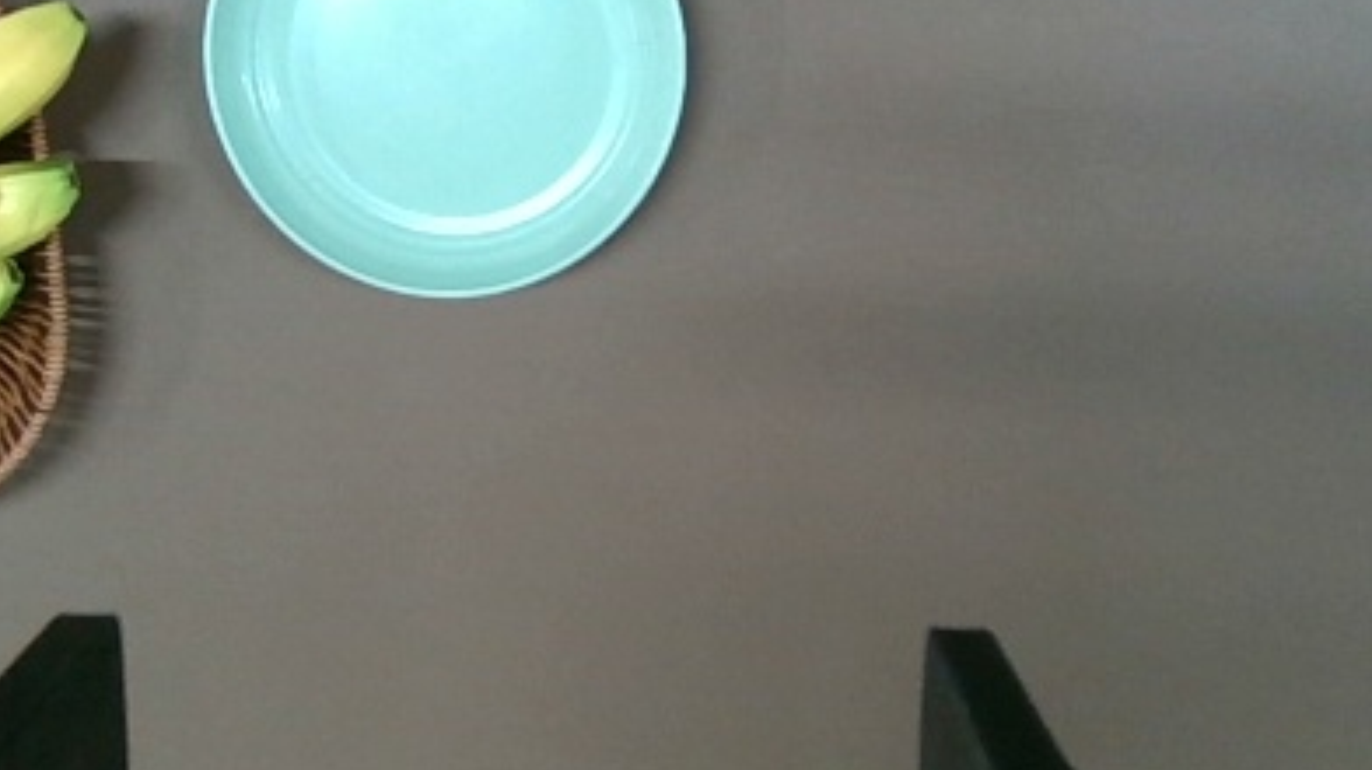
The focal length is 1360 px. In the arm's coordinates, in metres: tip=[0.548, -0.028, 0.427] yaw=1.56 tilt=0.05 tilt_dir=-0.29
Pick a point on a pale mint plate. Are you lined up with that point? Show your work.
Pale mint plate: pixel (442, 15)
Where the gripper would land: (602, 206)
Offset right in the image ≈ -0.066 m
Offset up in the image ≈ 0.081 m
Image right, in the arm's axes = (cos(yaw), sin(yaw)) = (cos(1.56), sin(1.56)) = (0.011, 1.000)
Image up, in the arm's axes = (-sin(yaw), cos(yaw)) = (-1.000, 0.011)
Move = offset right × image right + offset up × image up = -0.066 × (0.011, 1.000) + 0.081 × (-1.000, 0.011) = (-0.082, -0.065) m
Target = tip + move = (0.548, -0.028) + (-0.082, -0.065) = (0.466, -0.093) m
Distance to move = √((-0.082)² + (-0.065)²) = 0.105 m
Lined up (within 0.02 m)? 0.105 ≥ 0.02, so no
